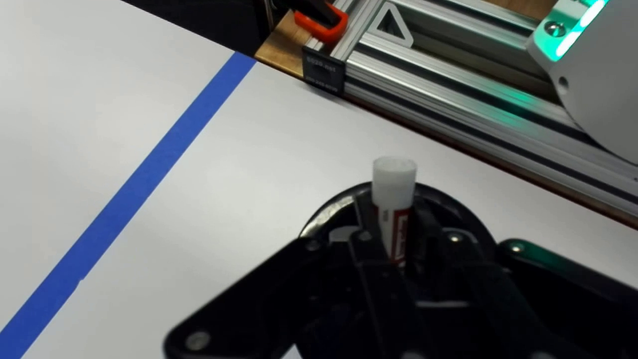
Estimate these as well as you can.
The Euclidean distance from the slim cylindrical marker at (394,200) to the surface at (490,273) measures 2.4 inches.
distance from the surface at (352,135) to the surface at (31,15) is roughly 13.3 inches
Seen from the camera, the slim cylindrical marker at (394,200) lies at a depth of 6.2 inches.
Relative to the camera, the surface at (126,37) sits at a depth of 13.6 inches.
